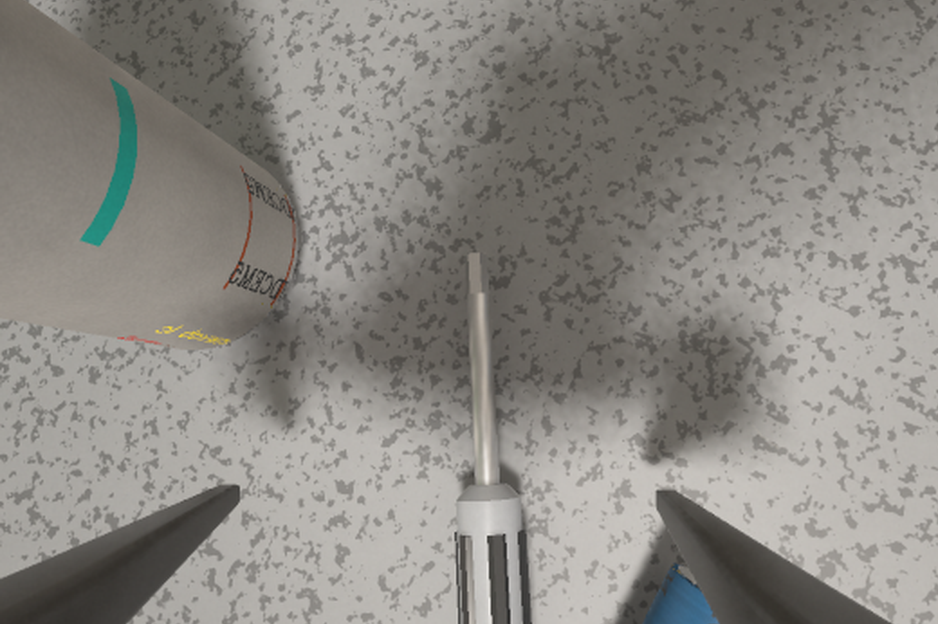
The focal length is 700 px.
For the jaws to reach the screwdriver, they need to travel 0.3 inches to the right, 0.4 inches down and 0.3 inches forward.
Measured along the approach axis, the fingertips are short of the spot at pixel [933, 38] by 1.2 inches.
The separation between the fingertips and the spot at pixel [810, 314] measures 3.6 inches.
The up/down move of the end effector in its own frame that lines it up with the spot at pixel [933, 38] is 3.9 inches up.
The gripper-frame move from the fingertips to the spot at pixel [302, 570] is 1.5 inches to the left, 1.1 inches down and 1.1 inches forward.
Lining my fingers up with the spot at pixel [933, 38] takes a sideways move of 4.5 inches to the right.
